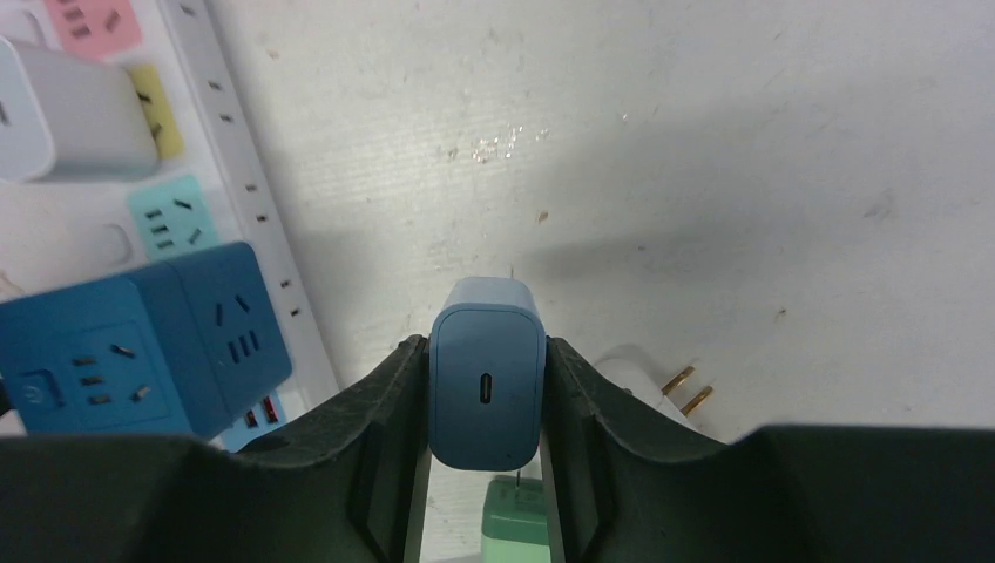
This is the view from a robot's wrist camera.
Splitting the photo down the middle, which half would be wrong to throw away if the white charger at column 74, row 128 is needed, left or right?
left
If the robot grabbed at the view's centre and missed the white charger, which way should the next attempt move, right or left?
left
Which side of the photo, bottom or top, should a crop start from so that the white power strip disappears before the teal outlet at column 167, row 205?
top
